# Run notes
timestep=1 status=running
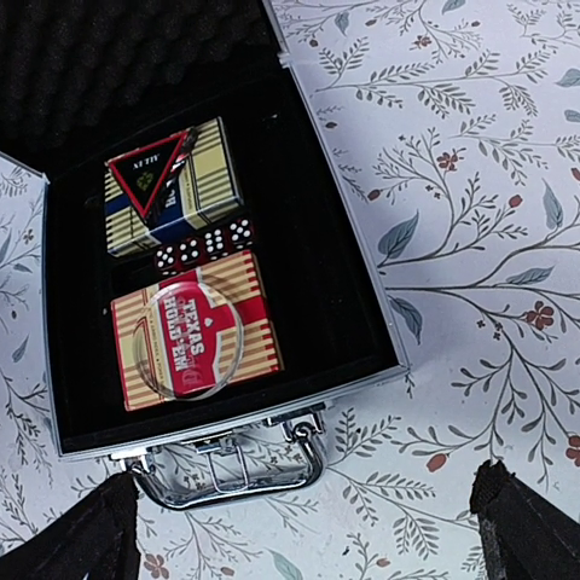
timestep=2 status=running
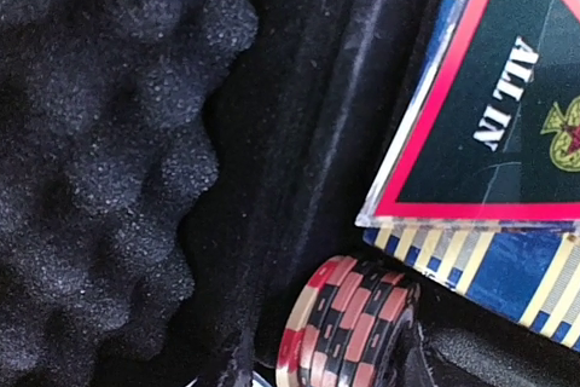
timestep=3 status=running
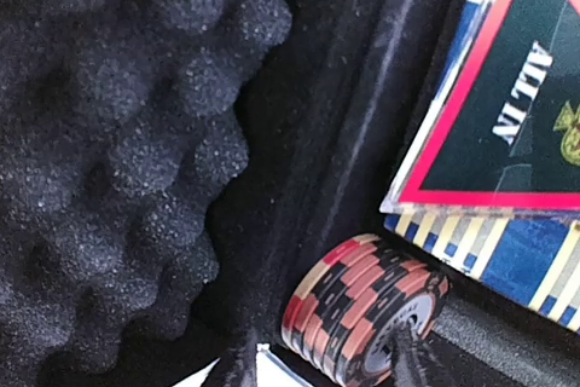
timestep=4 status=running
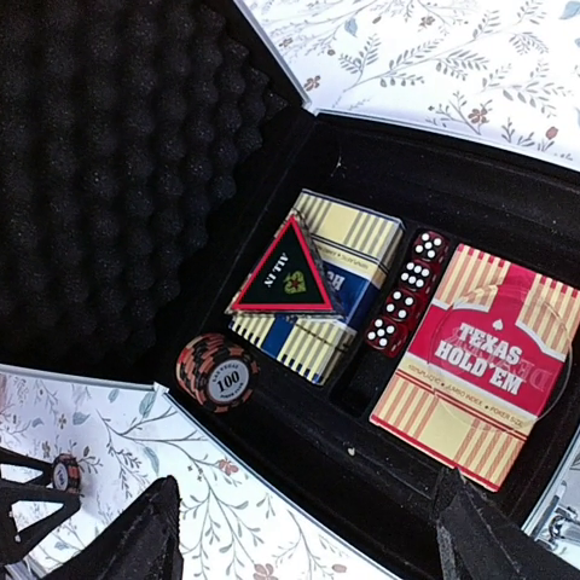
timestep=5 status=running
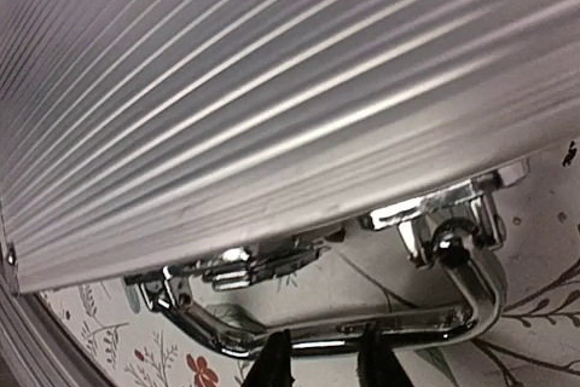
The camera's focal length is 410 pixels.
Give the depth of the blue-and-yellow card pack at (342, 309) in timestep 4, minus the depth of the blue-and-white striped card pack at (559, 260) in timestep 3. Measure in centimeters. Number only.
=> 12.5
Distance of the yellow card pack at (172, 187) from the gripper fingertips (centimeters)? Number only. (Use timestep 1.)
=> 19.8
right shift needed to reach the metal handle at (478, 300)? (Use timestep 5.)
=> Yes
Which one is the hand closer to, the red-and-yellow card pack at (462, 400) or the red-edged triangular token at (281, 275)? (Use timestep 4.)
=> red-and-yellow card pack
